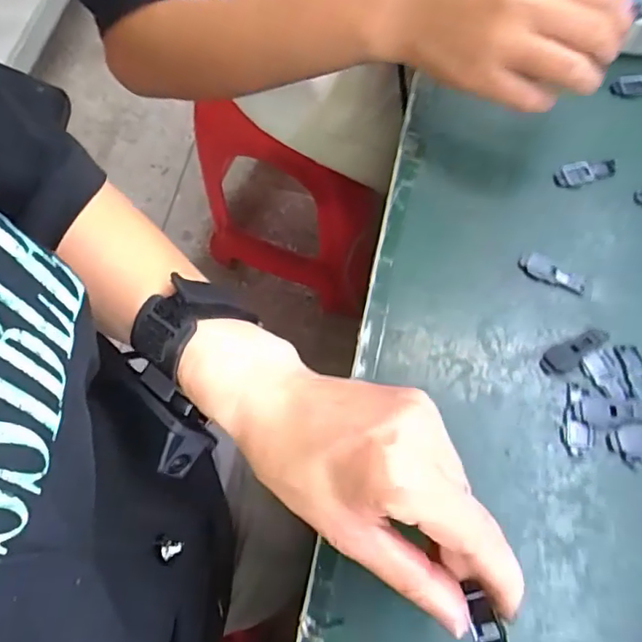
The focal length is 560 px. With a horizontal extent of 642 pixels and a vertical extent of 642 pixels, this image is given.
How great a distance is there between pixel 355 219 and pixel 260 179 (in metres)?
0.43

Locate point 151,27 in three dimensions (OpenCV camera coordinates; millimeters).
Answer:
(-126, -219, 417)

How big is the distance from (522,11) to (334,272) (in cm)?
65.4

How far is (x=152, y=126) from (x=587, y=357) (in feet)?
3.94

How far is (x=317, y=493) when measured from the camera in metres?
0.23

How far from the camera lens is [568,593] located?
10.91 inches

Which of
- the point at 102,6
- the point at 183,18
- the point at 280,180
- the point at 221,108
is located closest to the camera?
the point at 183,18

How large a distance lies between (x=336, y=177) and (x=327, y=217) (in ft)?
0.27

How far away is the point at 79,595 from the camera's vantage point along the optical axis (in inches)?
8.46

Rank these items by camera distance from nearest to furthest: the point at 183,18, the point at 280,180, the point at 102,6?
the point at 183,18, the point at 102,6, the point at 280,180

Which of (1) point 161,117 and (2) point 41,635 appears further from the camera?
(1) point 161,117

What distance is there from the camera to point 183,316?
0.875 ft

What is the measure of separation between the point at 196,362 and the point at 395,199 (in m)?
0.18

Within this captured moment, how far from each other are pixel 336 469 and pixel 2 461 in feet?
0.38

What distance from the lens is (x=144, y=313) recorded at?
10.95 inches

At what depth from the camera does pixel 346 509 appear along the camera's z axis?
8.81 inches

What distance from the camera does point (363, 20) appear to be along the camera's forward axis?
0.34m

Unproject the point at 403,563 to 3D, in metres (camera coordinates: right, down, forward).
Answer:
(0.033, 0.096, 0.223)

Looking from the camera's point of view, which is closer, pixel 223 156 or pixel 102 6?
pixel 102 6

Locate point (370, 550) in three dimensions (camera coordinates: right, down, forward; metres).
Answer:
(0.020, 0.093, 0.226)

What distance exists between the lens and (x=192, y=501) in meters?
0.36

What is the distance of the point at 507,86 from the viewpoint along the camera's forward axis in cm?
31.8

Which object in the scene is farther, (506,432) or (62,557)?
(506,432)
